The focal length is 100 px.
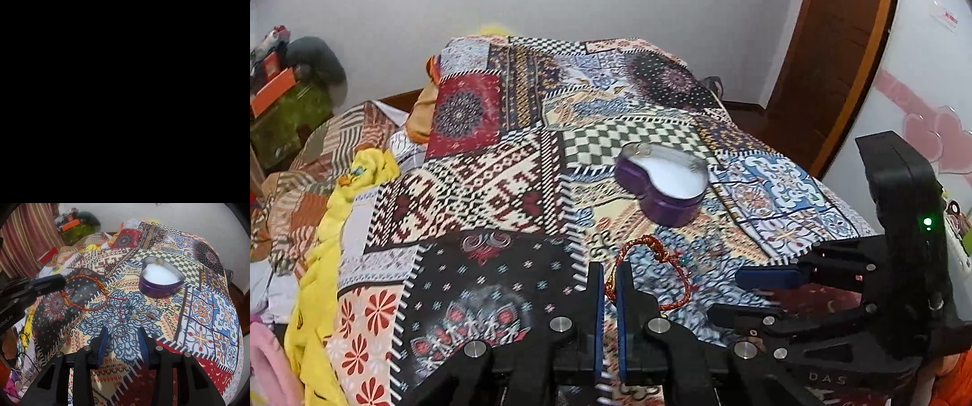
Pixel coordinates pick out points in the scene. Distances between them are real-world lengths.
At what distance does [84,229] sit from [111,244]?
1.13 metres

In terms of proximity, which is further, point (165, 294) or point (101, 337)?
point (165, 294)

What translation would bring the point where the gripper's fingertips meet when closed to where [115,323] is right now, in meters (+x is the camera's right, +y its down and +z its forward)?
(-0.011, -0.011, 0.018)

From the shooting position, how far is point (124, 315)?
0.15m

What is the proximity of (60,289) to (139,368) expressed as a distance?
0.13 m

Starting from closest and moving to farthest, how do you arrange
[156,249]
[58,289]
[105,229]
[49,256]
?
[58,289] < [156,249] < [49,256] < [105,229]

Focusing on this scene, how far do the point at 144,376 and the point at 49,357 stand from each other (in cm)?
16.6

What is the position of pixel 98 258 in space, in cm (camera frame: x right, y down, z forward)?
(-7.3, -15.1, 27.5)

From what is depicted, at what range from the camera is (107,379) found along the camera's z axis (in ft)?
0.29

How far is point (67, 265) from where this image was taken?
31.9 cm

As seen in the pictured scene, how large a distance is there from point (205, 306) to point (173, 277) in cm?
10.1

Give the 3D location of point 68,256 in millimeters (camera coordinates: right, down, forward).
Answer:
(-467, -438, 675)

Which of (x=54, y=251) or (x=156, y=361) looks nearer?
(x=156, y=361)

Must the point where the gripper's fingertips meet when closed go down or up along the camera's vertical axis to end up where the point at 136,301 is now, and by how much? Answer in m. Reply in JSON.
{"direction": "up", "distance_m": 0.046}

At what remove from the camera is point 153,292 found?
166 millimetres

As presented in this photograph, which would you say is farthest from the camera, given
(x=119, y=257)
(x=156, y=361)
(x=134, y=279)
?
(x=119, y=257)

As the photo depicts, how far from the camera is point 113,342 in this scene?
0.13 m

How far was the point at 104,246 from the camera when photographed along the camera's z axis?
575 mm

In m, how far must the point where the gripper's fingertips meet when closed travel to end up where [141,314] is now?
0.05

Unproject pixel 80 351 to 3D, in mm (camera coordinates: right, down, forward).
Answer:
(-37, 39, 72)

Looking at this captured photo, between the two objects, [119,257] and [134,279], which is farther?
[119,257]

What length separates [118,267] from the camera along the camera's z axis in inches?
9.62

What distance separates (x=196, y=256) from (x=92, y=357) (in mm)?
639

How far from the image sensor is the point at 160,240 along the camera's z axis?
0.41 m

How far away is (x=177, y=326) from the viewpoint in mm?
135

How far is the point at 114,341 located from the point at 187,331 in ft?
0.39

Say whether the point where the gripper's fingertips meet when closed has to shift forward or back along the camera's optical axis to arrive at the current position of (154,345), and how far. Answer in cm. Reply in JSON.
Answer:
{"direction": "back", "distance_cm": 4.8}
